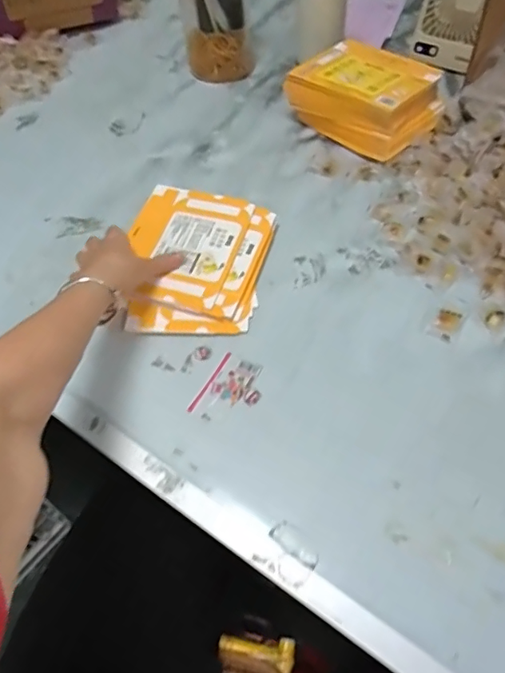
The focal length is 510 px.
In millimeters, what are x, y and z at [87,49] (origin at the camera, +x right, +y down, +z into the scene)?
(-297, -516, 915)

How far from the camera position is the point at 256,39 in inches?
35.28

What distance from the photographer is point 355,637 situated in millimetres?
401

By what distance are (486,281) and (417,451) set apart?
22.1 cm

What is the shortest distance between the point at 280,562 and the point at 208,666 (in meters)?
0.179

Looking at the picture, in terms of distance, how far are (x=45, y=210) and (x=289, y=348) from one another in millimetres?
410

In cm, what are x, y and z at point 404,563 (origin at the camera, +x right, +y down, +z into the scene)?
(12.8, 19.1, 42.7)

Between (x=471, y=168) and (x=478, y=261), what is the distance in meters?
0.143

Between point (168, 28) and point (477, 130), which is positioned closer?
point (477, 130)

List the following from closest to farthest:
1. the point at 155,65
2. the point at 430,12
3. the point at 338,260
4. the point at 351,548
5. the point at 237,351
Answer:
the point at 351,548 < the point at 237,351 < the point at 338,260 < the point at 430,12 < the point at 155,65

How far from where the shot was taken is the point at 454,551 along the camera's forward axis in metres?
0.430

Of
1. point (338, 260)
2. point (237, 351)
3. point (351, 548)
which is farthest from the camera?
point (338, 260)

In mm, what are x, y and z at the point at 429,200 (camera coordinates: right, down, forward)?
(221, -170, 635)

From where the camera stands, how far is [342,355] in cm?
54.4

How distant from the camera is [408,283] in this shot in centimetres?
58.6

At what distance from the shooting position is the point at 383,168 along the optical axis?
68.6cm

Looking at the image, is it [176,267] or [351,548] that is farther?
[176,267]

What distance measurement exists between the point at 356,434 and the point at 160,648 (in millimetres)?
288

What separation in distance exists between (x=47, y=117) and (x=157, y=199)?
0.317 metres

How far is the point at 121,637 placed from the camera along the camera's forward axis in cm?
50.0

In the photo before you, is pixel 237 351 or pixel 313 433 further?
pixel 237 351

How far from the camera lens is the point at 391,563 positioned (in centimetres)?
42.9

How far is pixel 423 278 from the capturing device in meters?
0.586
